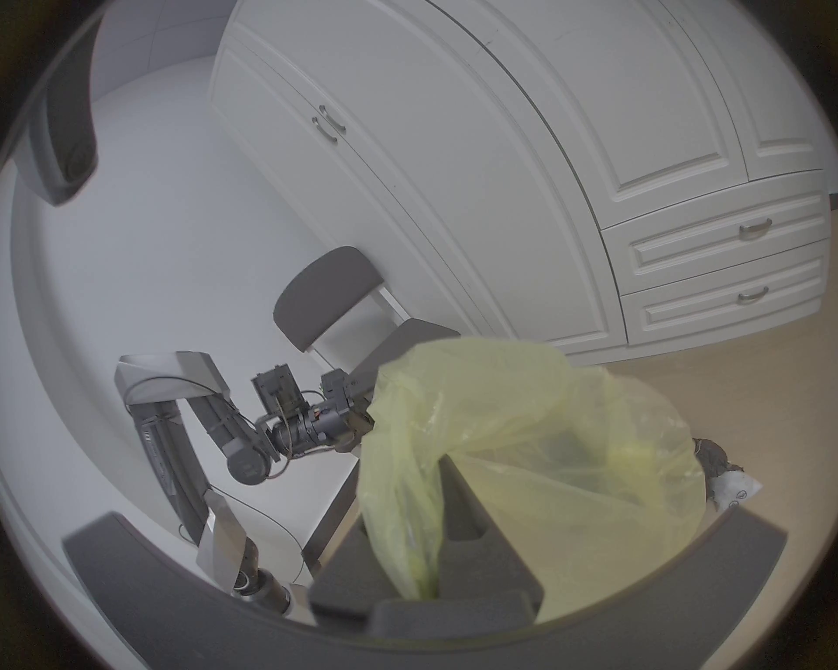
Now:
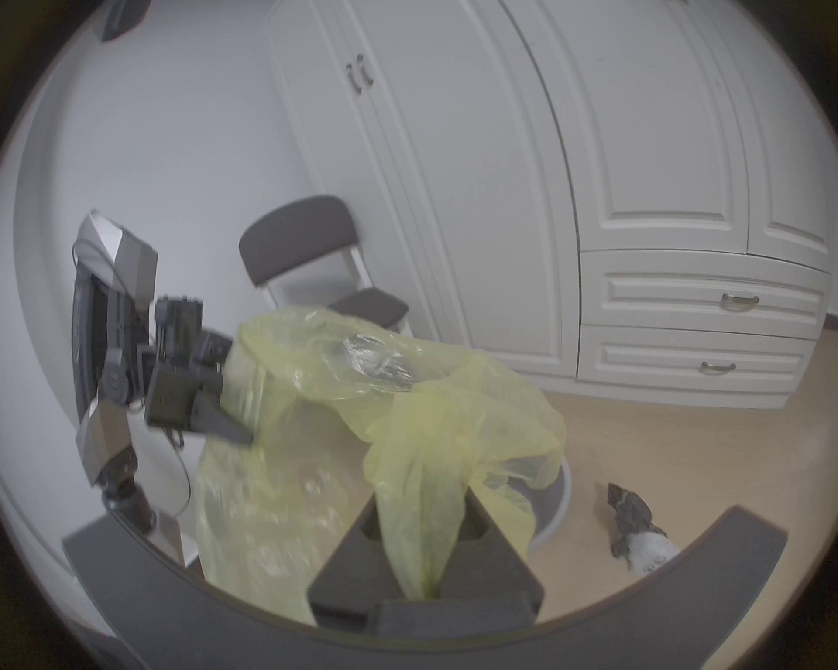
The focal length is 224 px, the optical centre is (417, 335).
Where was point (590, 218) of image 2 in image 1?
[601, 196]
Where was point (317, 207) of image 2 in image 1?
[335, 262]
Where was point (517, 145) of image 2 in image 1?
[510, 147]
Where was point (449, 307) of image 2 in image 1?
[489, 315]
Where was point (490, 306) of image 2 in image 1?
[529, 304]
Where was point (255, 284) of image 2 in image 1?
[302, 349]
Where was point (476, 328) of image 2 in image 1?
[521, 327]
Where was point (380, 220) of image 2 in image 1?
[399, 255]
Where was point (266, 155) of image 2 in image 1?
[265, 226]
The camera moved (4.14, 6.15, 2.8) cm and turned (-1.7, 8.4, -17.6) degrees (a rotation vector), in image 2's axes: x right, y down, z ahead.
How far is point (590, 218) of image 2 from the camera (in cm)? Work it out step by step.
Same point in image 1: (601, 196)
Lens distortion: too large to triangulate
Depth by eye: about 34.9 cm
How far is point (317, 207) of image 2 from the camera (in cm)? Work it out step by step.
Same point in image 1: (335, 262)
Lens distortion: too large to triangulate
Depth by eye: about 63.7 cm
